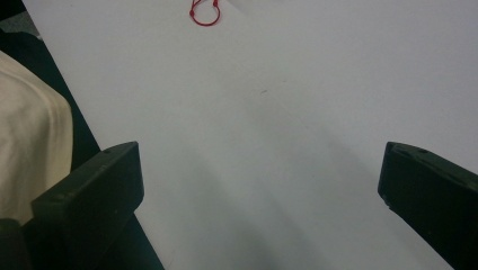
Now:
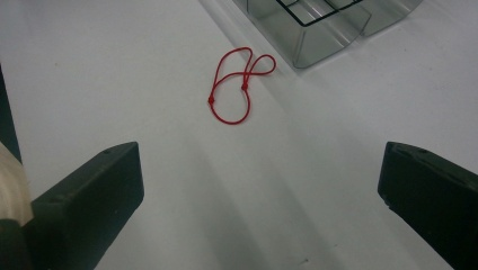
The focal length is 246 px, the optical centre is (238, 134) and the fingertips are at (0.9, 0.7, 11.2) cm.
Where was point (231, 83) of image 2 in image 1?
[205, 3]
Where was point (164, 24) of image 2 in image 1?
out of view
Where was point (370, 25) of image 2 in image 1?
out of view
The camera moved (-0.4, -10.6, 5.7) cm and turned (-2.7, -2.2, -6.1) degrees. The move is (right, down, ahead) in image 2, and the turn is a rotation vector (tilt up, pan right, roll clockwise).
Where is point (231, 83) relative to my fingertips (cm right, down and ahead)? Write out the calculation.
In image 1: (205, 3)
Lens distortion: small
With the camera's turn undone = (205, 3) rotated by (2.7, 2.2, 6.1) degrees = (229, -14)
Shift in y = -14 − 83 = -97 px
Pixels from centre = -14 − 134 = -148 px
Depth = (focal length × move down − pixels from centre × move ahead) ÷ shift = (246 × (-10.6) − (-148) × 5.7) ÷ (-97) = (-2607.6 − (-843.6)) ÷ (-97) = -1764 ÷ (-97) = 18.2 cm
Right of the camera = (x − centre x) × depth ÷ focal length = (231 − 238) × 18.2 ÷ 246 = -0.5 cm
Down from the camera = (y − centre y) × depth ÷ focal length = (83 − 134) × 18.2 ÷ 246 = -3.8 cm
From the fingertips = (right, down, depth) − fingertips = (-0.5, -3.8, 18.2) − (0.9, 0.7, 11.2) = (-1.4, -4.5, 7.0) cm
Is that point where the fingertips would close? no
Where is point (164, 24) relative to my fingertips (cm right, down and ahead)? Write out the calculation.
In image 1: out of view, so can't triangulate
Depth by eye ≈ 20.5 cm
Right of the camera ≈ -6.3 cm
Down from the camera ≈ -9.3 cm
From the fingertips = (right, down, depth) − fingertips = (-6.3, -9.3, 20.5) − (0.9, 0.7, 11.2) = (-7.2, -10.0, 9.3) cm
Is that point where the fingertips would close? no
